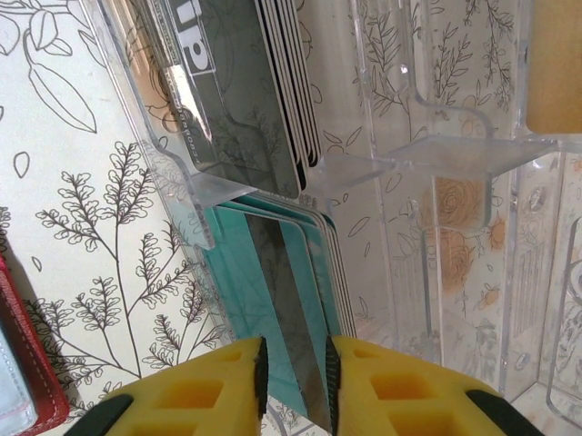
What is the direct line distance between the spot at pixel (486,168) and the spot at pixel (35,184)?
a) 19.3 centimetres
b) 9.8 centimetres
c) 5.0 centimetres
a
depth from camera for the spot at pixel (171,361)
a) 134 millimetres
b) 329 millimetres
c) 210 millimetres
a
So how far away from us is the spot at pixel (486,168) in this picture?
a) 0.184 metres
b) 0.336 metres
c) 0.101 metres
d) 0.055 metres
a
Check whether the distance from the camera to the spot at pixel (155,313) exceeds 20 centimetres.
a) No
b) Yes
a
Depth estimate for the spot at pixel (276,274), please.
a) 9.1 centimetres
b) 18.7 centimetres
a
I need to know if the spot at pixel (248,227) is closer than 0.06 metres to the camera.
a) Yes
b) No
b
